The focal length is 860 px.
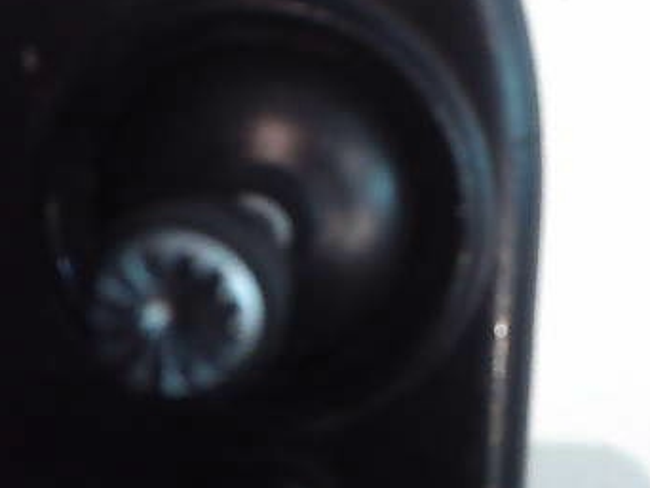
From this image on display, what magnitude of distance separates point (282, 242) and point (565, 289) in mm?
52

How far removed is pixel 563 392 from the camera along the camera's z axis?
0.11 metres

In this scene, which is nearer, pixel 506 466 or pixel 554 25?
pixel 506 466

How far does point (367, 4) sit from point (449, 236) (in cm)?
1.7

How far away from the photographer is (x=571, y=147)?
0.10 metres

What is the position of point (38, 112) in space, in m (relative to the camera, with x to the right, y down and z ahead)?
(-0.020, -0.009, 0.063)

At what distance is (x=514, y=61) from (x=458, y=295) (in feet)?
0.06

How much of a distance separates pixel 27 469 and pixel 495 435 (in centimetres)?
3.6

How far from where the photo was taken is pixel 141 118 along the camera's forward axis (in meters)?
0.06

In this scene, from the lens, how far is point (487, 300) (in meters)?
0.06

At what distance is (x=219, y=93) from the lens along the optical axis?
0.06 metres

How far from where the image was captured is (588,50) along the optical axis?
9.2 centimetres

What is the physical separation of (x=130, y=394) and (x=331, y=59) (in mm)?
29

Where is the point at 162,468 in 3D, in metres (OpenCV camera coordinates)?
(-0.012, 0.017, 0.067)

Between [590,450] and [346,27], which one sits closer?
[346,27]

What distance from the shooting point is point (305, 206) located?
61mm

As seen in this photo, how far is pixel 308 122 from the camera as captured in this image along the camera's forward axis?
0.06 metres

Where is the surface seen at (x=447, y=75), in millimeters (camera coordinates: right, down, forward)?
(9, -12, 60)

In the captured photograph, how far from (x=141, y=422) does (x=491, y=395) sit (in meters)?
0.03

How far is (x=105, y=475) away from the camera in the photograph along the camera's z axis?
6.8 cm

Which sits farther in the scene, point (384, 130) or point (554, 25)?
point (554, 25)
